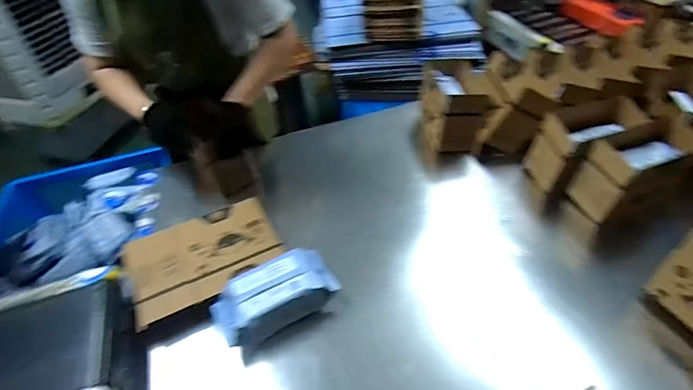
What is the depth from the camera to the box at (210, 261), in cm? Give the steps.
Opposite edges: (131, 288), (270, 222)
True size parallel to the image plane ≈ 30.6 cm
Size in the image = √((270 − 131)² + (288 − 222)²) = 154 px
Focal length ≈ 420 px
Depth = focal length × true size ÷ size in the image = 420 × 30.6 ÷ 154 = 83.5 cm
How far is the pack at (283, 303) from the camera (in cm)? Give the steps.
Opposite edges: (217, 326), (327, 266)
True size parallel to the image plane ≈ 22.7 cm
Size in the image = √((327 − 217)² + (326 − 266)²) = 125 px
Depth = focal length × true size ÷ size in the image = 420 × 22.7 ÷ 125 = 76.3 cm
